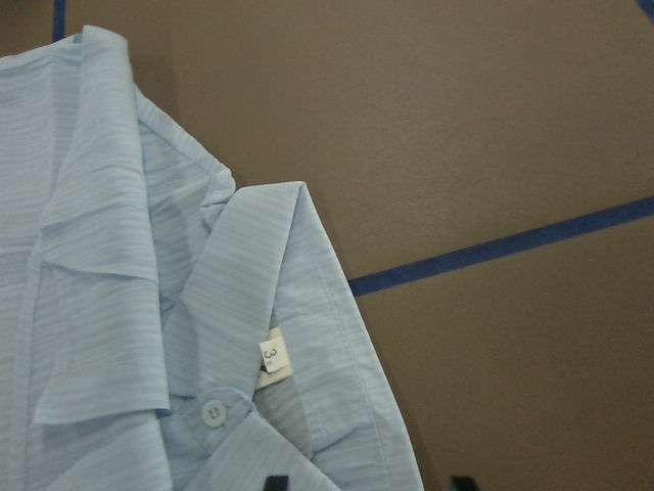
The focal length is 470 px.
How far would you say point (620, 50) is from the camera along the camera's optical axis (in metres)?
0.292

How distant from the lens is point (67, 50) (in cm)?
33.7

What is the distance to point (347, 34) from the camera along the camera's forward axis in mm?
328

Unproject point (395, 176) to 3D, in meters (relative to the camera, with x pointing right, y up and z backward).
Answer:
(0.039, 0.039, -0.274)

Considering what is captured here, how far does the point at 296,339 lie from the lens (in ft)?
0.774

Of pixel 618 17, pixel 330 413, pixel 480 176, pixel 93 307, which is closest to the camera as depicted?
pixel 330 413

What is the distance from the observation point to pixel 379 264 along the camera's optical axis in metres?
0.252

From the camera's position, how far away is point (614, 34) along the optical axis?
0.299 m

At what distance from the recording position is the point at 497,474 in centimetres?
20.4

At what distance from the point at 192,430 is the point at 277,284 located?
3.19 inches

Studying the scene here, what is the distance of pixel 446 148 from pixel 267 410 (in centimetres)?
17.5

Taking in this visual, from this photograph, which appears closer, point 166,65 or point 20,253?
point 20,253

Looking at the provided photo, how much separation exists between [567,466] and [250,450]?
139mm

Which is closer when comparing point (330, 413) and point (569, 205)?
point (330, 413)

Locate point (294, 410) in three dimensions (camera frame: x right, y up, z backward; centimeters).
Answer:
(-1.6, -7.8, -22.1)

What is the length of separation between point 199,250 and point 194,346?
0.184 feet

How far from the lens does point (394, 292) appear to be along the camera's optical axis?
245mm

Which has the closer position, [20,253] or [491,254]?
[491,254]

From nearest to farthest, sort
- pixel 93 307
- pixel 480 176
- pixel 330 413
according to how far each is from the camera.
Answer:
pixel 330 413 → pixel 93 307 → pixel 480 176

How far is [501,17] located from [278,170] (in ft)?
0.602

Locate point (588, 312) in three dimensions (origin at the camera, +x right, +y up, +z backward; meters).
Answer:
(0.125, -0.033, -0.227)

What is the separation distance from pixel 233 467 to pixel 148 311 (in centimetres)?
8.6

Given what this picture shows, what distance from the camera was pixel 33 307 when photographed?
10.32 inches
